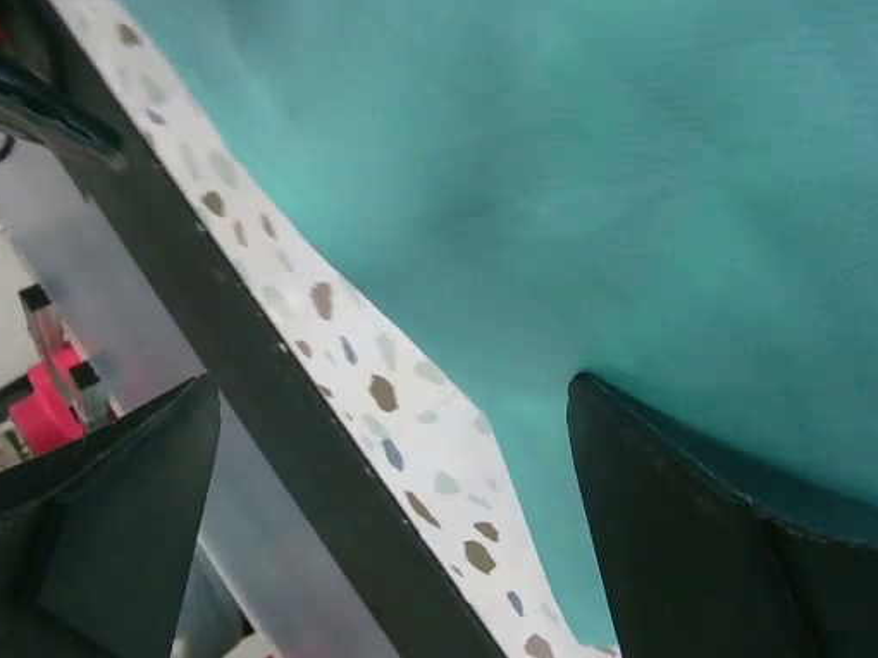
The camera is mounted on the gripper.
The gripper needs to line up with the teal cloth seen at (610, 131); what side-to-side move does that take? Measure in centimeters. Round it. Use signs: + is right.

+4

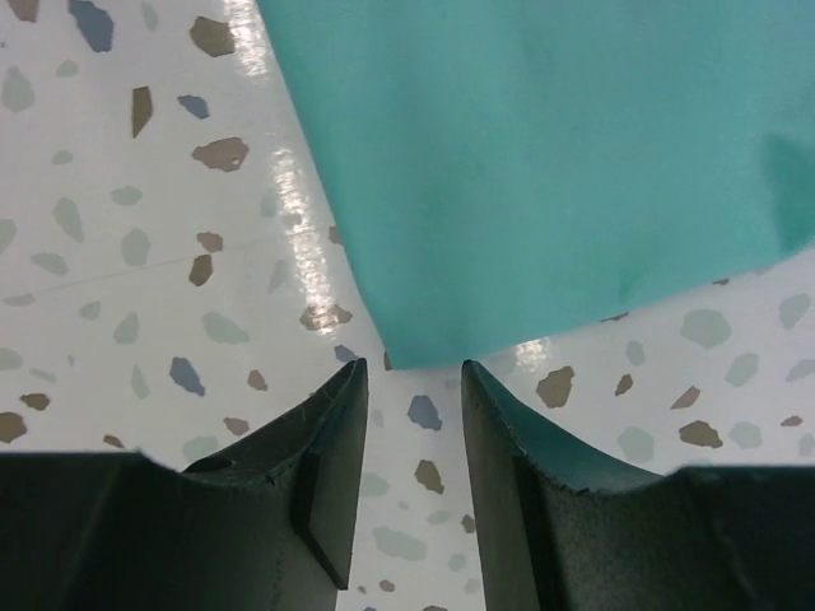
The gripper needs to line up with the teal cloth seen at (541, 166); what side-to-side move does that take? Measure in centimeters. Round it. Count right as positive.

+5

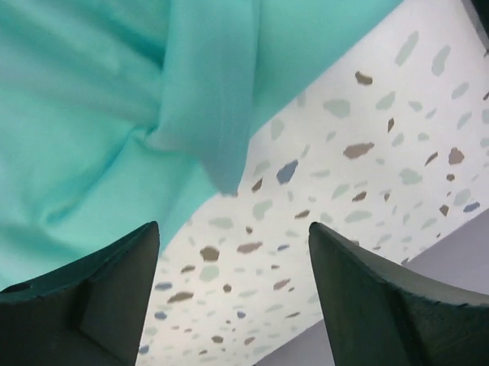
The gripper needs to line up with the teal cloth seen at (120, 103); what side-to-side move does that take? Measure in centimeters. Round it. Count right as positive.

-6

